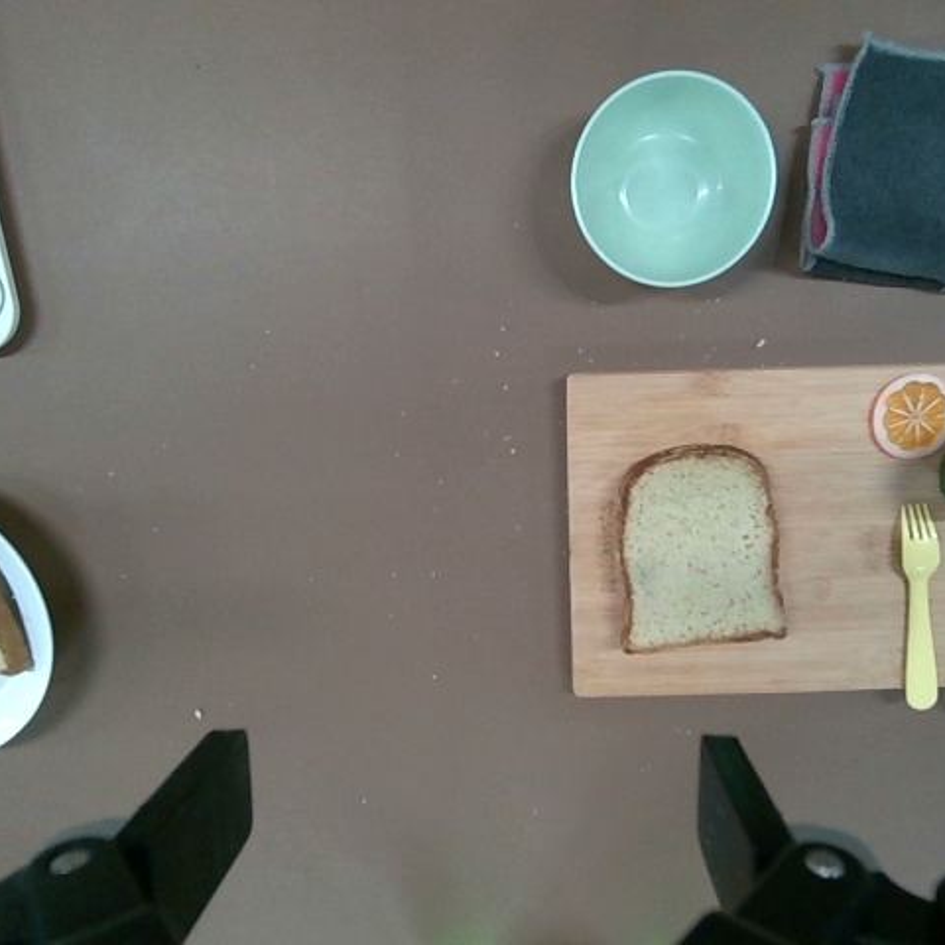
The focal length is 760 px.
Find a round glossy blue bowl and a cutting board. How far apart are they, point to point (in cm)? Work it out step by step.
Round glossy blue bowl: pixel (674, 166), depth ~ 47.8 cm
Cutting board: pixel (800, 418), depth ~ 51.6 cm
Difference across the image ~ 18.1 cm
Depth difference = 51.6 - 47.8 = 3.8 cm
Total distance = sqrt(difference across the image**2 + depth difference**2) = sqrt(18.1**2 + 3.8**2) = 18.5 cm
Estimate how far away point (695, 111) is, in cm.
45.0
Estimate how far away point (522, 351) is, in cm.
52.3
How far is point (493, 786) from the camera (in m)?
0.602
